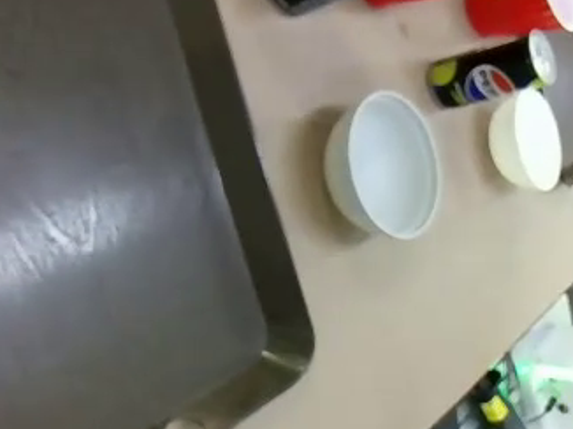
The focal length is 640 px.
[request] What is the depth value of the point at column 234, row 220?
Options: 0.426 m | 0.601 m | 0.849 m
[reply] 0.426 m
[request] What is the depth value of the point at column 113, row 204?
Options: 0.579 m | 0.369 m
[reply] 0.369 m
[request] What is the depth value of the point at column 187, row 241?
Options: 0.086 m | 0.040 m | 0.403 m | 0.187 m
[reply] 0.403 m
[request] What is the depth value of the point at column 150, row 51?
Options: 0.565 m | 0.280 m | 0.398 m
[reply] 0.398 m
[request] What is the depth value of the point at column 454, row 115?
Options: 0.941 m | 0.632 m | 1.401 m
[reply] 0.632 m
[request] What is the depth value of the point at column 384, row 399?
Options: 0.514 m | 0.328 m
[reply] 0.514 m
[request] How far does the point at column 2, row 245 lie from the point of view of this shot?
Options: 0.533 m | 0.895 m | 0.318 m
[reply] 0.318 m
